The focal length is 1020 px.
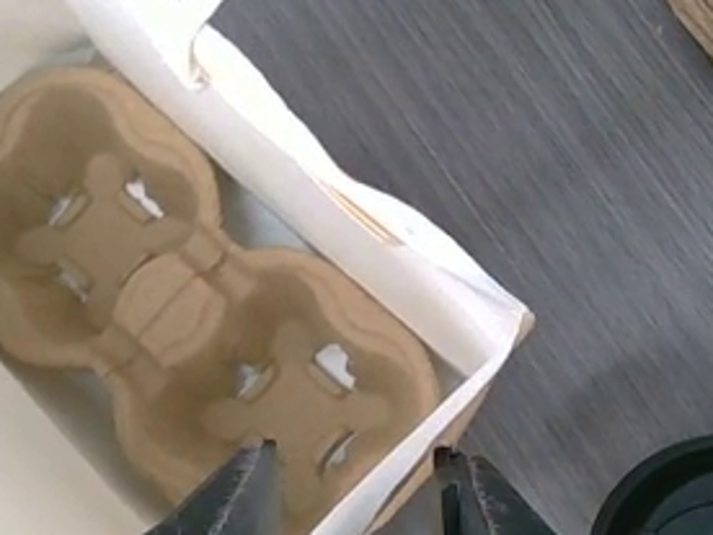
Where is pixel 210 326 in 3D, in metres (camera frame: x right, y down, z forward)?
(-0.052, 0.022, 0.365)

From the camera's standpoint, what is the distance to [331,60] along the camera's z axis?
0.43 metres

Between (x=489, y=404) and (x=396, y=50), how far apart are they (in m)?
0.15

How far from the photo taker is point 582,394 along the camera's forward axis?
1.296 feet

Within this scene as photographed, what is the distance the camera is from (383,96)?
425mm

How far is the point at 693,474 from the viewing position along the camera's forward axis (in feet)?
0.95

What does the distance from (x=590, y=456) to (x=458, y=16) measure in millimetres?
187

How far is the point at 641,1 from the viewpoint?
0.42 metres

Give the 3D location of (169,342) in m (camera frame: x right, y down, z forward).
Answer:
(-0.067, 0.027, 0.364)

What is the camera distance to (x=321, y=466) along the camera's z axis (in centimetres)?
37.5

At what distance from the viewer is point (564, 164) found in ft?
1.35

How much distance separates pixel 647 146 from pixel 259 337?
0.570 feet

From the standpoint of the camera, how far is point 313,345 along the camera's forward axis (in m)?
0.38

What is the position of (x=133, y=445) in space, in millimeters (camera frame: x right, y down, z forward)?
(-78, 63, 352)

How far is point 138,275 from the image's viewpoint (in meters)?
0.37

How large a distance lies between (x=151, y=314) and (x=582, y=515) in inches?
7.16

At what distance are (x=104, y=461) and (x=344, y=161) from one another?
0.15 m
